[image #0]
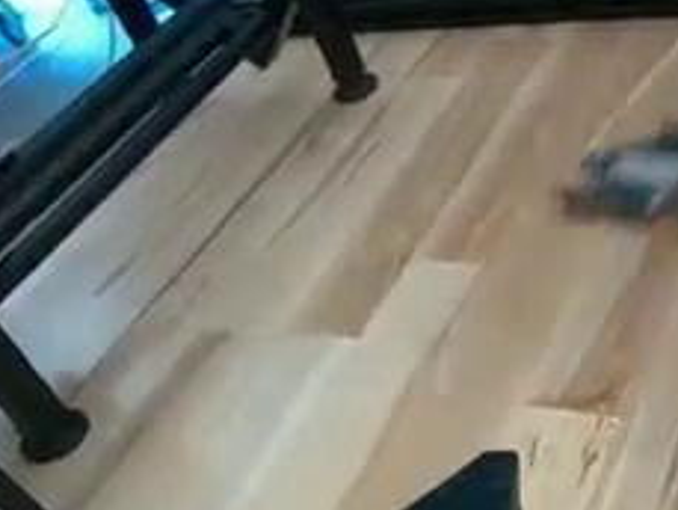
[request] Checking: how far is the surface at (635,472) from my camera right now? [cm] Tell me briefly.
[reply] Somewhere near 31.3cm.
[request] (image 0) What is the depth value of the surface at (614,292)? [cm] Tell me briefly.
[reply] Looks like 38.6cm.
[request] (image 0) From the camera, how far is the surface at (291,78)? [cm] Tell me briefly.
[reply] It's roughly 66.6cm from the lens.
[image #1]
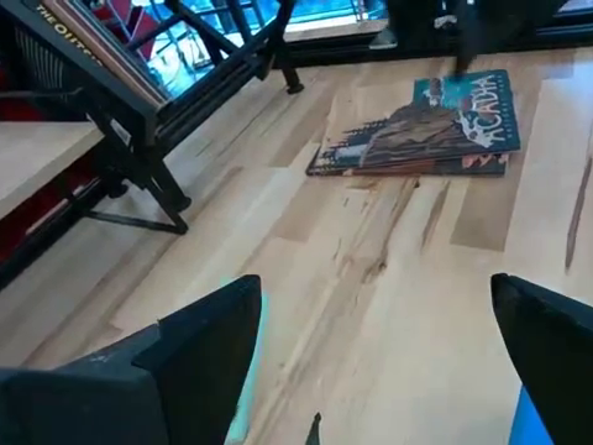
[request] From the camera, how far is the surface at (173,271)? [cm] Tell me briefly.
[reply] The camera is 43.0cm from the surface at (173,271).
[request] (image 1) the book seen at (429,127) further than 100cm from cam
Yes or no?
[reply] No.
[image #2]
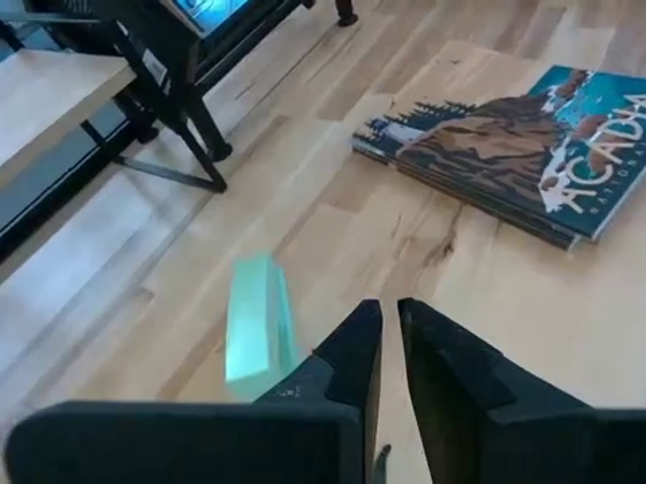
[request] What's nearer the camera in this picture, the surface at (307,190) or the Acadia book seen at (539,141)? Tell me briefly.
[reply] That would be the Acadia book seen at (539,141).
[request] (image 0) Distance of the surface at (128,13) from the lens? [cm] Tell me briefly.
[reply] The camera is 60.1cm from the surface at (128,13).
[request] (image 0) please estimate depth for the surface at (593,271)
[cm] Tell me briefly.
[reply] The camera is 40.2cm from the surface at (593,271).
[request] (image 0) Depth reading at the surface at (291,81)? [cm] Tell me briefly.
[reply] I'd estimate 66.1cm.
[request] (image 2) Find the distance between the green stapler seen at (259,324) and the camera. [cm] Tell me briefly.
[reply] The depth is 27.5cm.
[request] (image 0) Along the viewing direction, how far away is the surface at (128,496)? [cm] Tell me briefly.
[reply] I'd estimate 40.7cm.
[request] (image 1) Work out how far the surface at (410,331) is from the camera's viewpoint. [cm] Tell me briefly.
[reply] Its depth is about 28.9cm.
